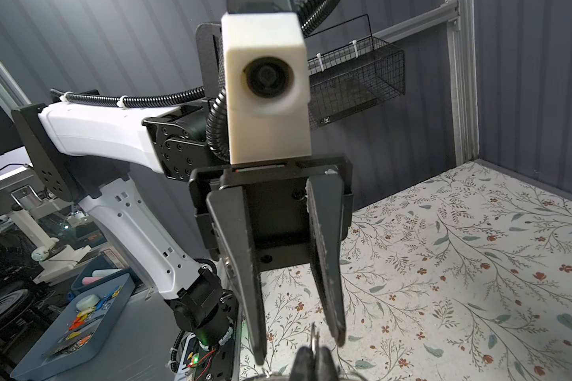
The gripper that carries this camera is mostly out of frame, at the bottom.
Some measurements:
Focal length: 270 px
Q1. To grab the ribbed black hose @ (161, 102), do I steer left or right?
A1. Left

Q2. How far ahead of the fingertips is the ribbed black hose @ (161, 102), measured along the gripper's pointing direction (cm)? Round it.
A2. 25 cm

